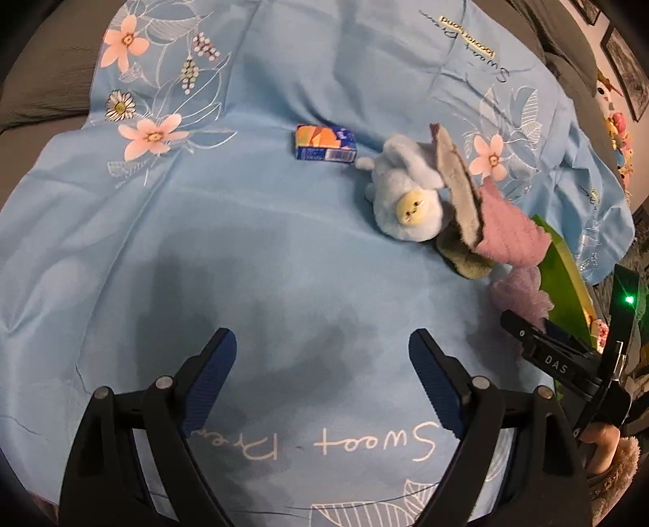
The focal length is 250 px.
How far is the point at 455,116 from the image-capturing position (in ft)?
0.92

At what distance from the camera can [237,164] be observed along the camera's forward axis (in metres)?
0.23

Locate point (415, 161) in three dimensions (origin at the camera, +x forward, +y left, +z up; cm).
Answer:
(19.4, -7.9, 9.1)

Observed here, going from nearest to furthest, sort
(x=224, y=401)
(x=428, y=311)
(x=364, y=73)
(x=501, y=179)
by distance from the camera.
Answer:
(x=224, y=401), (x=428, y=311), (x=364, y=73), (x=501, y=179)

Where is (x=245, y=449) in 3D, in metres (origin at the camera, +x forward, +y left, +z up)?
(0.105, 0.044, -0.103)

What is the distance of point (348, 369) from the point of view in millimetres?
154

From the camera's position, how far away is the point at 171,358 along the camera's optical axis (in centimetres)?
12.0

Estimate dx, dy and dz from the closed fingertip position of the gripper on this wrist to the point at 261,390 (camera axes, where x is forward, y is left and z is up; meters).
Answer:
(-0.001, 0.037, -0.038)

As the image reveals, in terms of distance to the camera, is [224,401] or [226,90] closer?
[224,401]

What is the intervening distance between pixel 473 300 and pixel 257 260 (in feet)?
0.70

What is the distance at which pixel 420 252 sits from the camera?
23.9 cm

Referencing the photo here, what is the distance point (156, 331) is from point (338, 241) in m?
0.16

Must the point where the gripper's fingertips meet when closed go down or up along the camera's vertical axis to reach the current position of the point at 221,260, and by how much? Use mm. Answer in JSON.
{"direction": "up", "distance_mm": 38}

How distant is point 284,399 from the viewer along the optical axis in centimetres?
13.1

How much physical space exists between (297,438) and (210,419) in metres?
0.05

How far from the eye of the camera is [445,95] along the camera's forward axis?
0.858 feet

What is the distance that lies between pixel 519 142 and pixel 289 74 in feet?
1.24

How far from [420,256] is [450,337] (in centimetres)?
8.6

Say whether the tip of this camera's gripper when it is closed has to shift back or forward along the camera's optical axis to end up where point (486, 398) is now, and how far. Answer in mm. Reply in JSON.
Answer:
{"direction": "back", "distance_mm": 72}

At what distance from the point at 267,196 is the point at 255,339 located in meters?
0.13

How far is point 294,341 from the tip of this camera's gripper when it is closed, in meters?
0.03

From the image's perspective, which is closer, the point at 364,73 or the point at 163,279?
the point at 163,279

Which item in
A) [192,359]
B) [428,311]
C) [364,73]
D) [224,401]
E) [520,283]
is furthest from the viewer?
[364,73]

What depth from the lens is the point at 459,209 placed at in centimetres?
18.9

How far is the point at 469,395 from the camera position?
63 mm

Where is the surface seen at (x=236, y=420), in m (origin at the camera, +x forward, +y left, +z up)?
(0.114, 0.050, -0.087)

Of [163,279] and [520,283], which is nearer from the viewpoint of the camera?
[163,279]
